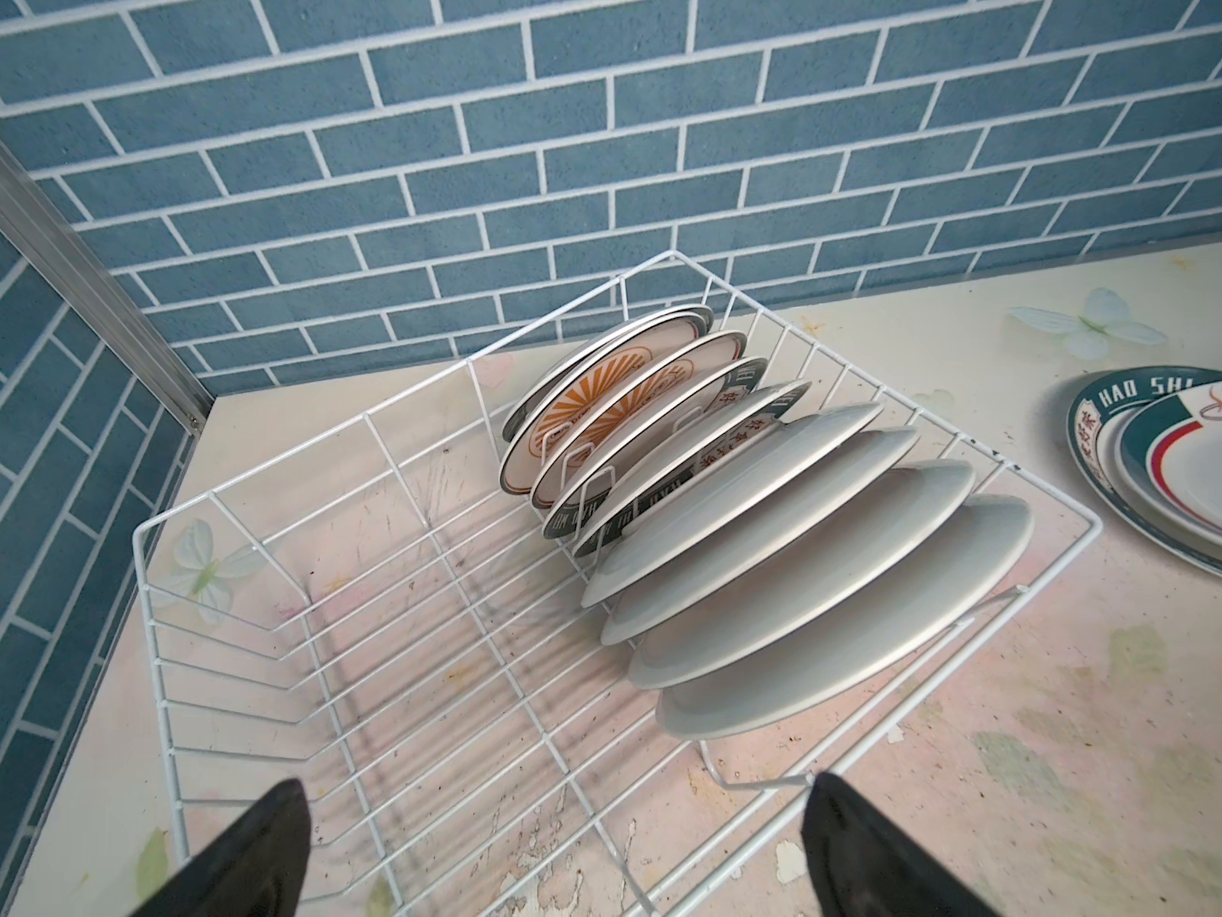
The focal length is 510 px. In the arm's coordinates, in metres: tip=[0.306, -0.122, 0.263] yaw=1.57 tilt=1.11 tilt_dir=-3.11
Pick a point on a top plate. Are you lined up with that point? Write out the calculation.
Top plate: pixel (570, 367)
Where the gripper would land if it went straight down: (580, 880)
Offset right in the image ≈ 0.008 m
Offset up in the image ≈ 0.243 m
Image right, in the arm's axes = (cos(yaw), sin(yaw)) = (cos(1.57), sin(1.57)) = (0.001, 1.000)
Image up, in the arm's axes = (-sin(yaw), cos(yaw)) = (-1.000, 0.001)
Move = offset right · image right + offset up · image up = 0.008 · (0.001, 1.000) + 0.243 · (-1.000, 0.001) = (-0.243, 0.008) m
New position = tip + move = (0.306, -0.122) + (-0.243, 0.008) = (0.063, -0.114) m
Distance to move = √((-0.243)² + 0.008²) = 0.243 m
Lined up (within 0.02 m)? 0.243 ≥ 0.02, so no
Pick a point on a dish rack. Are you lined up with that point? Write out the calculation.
Dish rack: pixel (382, 657)
Where the gripper would land if it went straight down: (580, 880)
Offset right in the image ≈ -0.143 m
Offset up in the image ≈ 0.131 m
Image right, in the arm's axes = (cos(yaw), sin(yaw)) = (cos(1.57), sin(1.57)) = (0.001, 1.000)
Image up, in the arm's axes = (-sin(yaw), cos(yaw)) = (-1.000, 0.001)
Move = offset right · image right + offset up · image up = -0.143 · (0.001, 1.000) + 0.131 · (-1.000, 0.001) = (-0.131, -0.143) m
New position = tip + move = (0.306, -0.122) + (-0.131, -0.143) = (0.175, -0.265) m
Distance to move = √((-0.131)² + (-0.143)²) = 0.194 m
Lined up (within 0.02 m)? 0.194 ≥ 0.02, so no
